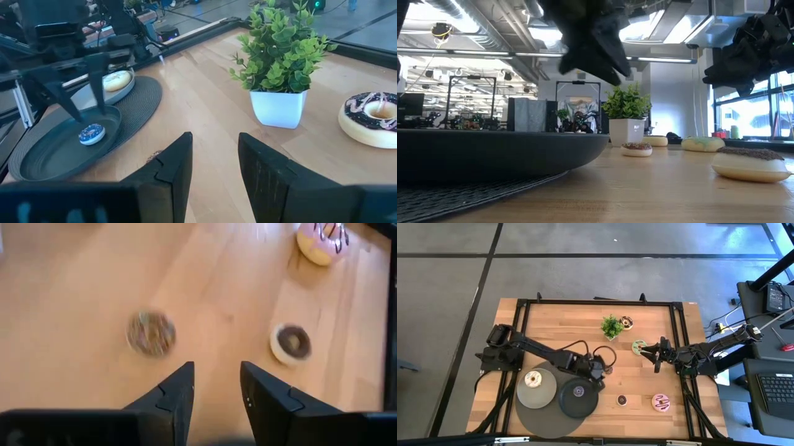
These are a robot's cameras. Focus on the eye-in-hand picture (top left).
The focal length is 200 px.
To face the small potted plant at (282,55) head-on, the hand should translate 8 cm to the right and 3 cm up.
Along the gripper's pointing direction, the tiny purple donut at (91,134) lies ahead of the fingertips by 24 cm.
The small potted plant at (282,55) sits 23 cm from the camera.
